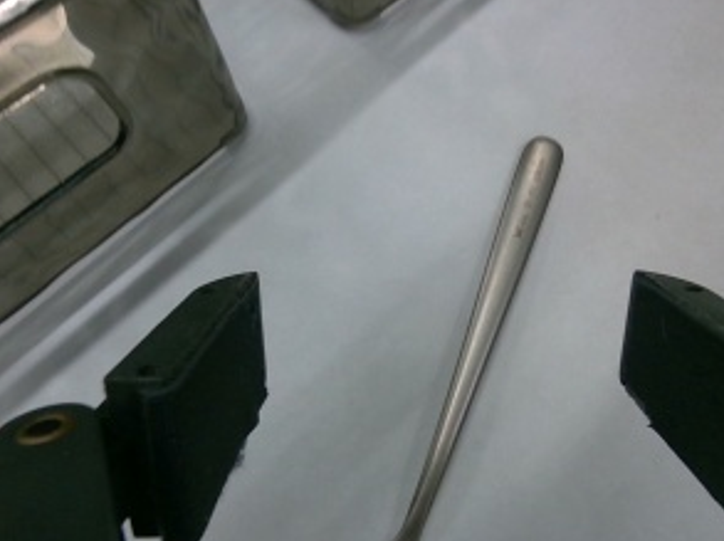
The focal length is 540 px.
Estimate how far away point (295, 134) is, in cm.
18.0
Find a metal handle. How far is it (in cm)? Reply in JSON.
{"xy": [542, 154], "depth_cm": 17.5}
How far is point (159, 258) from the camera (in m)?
0.166
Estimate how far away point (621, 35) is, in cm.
19.2
